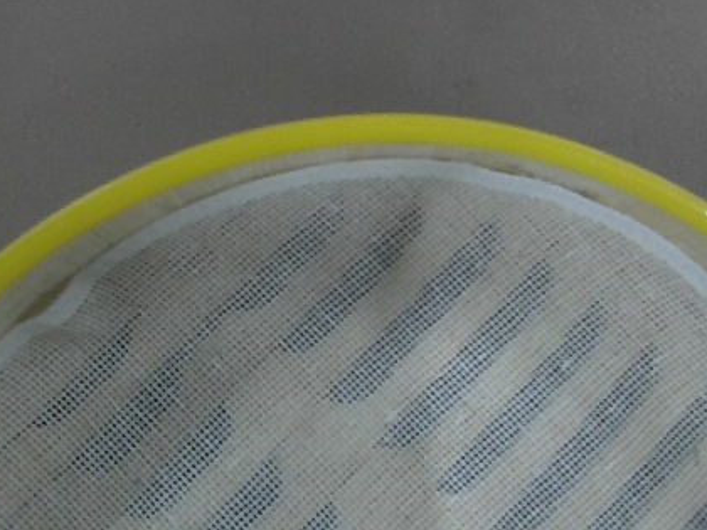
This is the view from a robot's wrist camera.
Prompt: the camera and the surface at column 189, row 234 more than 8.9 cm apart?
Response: Yes.

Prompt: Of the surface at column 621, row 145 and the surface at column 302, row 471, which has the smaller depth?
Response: The surface at column 302, row 471.

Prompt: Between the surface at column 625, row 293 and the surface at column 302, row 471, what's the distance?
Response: About 8.1 cm.

